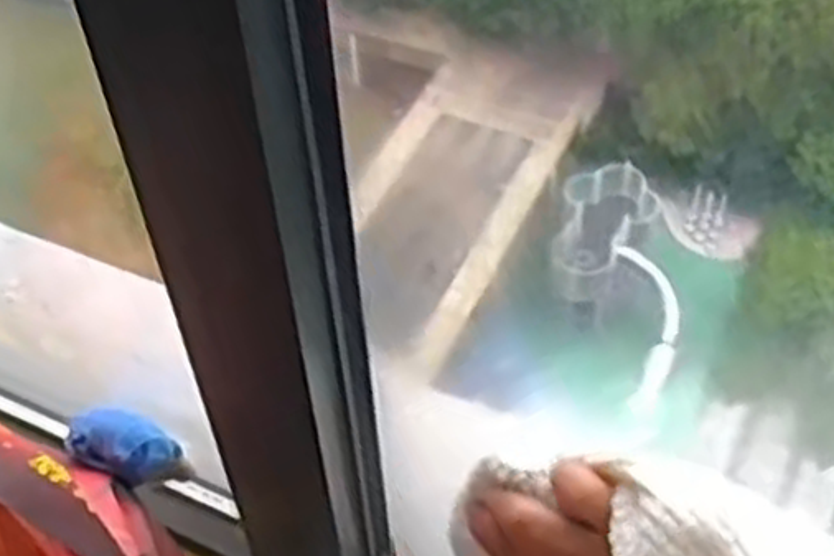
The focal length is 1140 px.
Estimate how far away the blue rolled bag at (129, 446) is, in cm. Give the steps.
Edges: (70, 419), (192, 475)
Real size: about 8.1 cm
Apparent size = sqrt((192 - 70)^2 + (475 - 419)^2) = 134 px
Distance = focal length * real size / apparent size = 1140 * 8.1 / 134 = 68.9 cm
